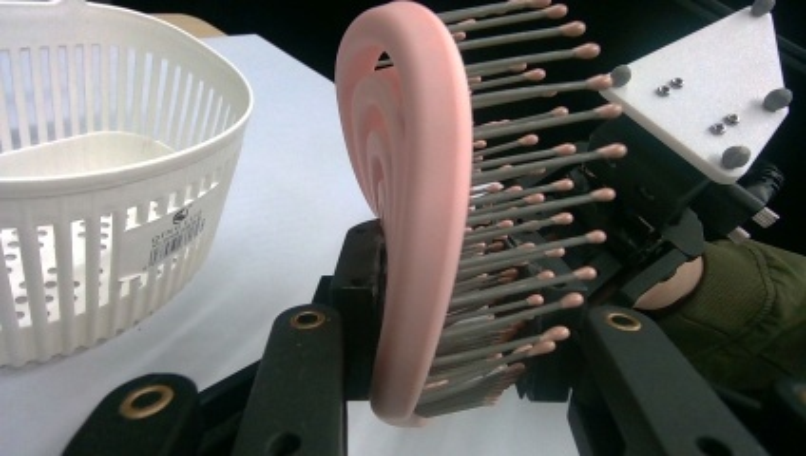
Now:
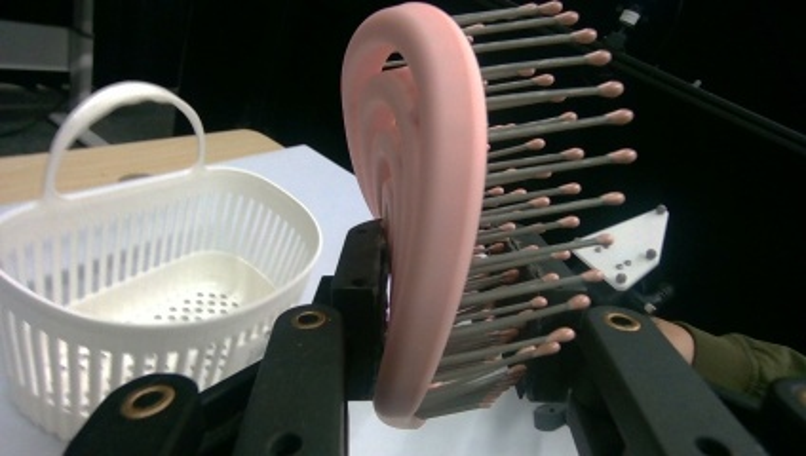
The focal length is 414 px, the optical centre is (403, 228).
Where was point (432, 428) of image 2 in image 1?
hidden
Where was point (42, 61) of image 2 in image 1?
out of view
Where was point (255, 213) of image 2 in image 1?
[172, 79]
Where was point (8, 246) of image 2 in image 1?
out of view
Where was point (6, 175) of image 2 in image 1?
out of view
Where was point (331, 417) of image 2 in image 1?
on the gripper
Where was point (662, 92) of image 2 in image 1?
out of view
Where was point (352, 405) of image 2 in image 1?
hidden
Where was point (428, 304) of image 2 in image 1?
moved
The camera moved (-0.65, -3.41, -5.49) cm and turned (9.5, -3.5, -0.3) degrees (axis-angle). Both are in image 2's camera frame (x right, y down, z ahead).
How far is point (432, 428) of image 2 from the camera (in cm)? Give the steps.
Match in image 1: hidden, so can't triangulate
Estimated depth ≈ 30.0 cm
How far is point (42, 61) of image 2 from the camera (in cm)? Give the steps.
Match in image 1: out of view, so can't triangulate
Estimated depth ≈ 141.3 cm
